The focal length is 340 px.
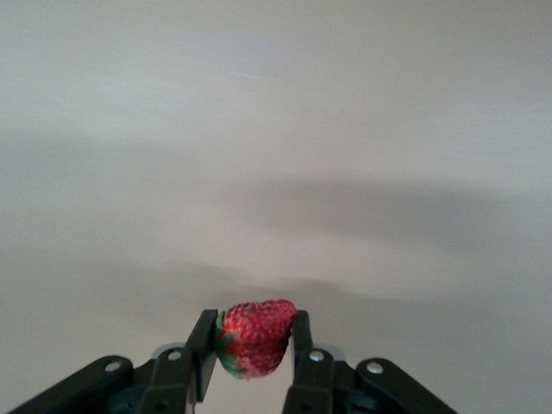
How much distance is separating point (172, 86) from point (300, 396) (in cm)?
16.3

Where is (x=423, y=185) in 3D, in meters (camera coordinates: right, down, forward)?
(0.082, -0.013, 0.187)

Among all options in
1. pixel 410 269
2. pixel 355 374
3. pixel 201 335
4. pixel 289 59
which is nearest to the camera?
pixel 355 374

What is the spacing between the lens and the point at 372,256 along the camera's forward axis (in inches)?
7.76

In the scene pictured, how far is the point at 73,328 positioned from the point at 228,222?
0.127 metres

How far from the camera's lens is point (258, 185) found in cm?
19.2

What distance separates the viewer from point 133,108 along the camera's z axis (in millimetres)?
186

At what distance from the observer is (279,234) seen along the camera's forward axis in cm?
19.7

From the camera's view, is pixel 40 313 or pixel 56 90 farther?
pixel 40 313

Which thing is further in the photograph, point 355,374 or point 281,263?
point 281,263

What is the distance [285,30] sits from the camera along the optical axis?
17.4 cm

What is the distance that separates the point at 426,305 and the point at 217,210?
138 mm

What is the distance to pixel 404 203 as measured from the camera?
190mm

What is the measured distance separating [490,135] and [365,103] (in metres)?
0.070

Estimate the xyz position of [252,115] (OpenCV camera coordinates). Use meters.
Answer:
(-0.014, -0.051, 0.184)

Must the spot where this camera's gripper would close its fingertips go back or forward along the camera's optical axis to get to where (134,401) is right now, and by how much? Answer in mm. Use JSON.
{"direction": "back", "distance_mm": 61}

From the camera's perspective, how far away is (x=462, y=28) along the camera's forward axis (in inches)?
6.69

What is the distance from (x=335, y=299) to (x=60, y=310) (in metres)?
0.176

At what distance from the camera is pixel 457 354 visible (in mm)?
207

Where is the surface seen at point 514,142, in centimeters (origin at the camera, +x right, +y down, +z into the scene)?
(12.8, -3.6, 18.0)

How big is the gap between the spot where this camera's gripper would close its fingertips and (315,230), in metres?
0.065

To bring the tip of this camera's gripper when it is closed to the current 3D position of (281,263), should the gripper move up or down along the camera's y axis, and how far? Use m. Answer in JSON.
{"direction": "up", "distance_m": 0.027}

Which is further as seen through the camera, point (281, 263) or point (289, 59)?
point (281, 263)

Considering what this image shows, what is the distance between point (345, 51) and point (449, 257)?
0.131 meters

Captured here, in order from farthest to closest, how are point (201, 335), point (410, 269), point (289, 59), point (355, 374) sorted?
point (410, 269), point (289, 59), point (201, 335), point (355, 374)

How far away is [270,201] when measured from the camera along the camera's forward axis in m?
0.193

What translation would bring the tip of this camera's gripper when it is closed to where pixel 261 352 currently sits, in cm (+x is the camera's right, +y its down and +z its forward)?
(0.4, 0.0, -2.6)
